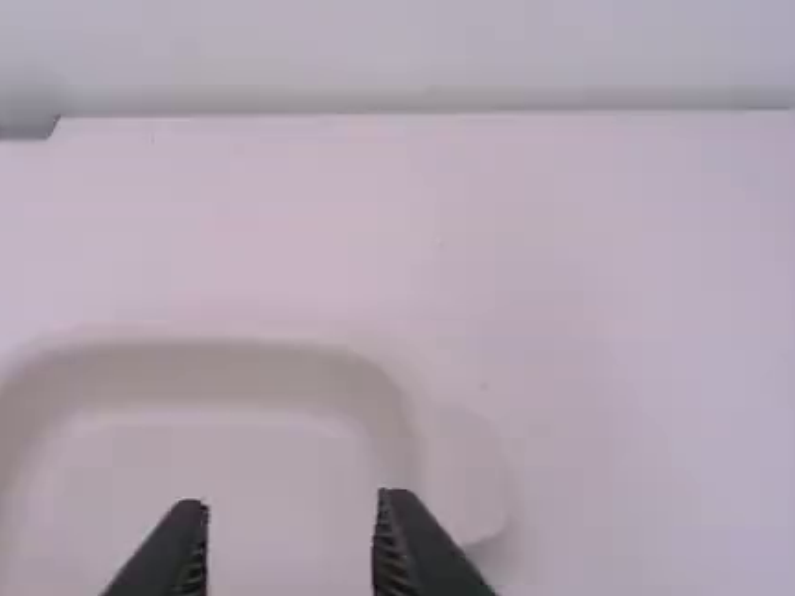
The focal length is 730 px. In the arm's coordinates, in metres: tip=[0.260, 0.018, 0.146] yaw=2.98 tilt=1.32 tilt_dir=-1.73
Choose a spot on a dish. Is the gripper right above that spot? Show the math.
Dish: at (181, 462)
Spot straight below the gripper: below the image
Gap right in the image ≈ -0.055 m
Gap up in the image ≈ 0.140 m
Image right, in the arm's axes = (cos(yaw), sin(yaw)) = (cos(2.98), sin(2.98)) = (-0.987, 0.161)
Image up, in the arm's axes = (-sin(yaw), cos(yaw)) = (-0.161, -0.987)
Move = gap right · image right + gap up · image up = -0.055 · (-0.987, 0.161) + 0.140 · (-0.161, -0.987) = (0.032, -0.147) m
New position = tip + move = (0.260, 0.018) + (0.032, -0.147) = (0.292, -0.129) m
Distance to move = √(0.032² + (-0.147)²) = 0.150 m
Lined up (within 0.02 m)? 0.150 ≥ 0.02, so no
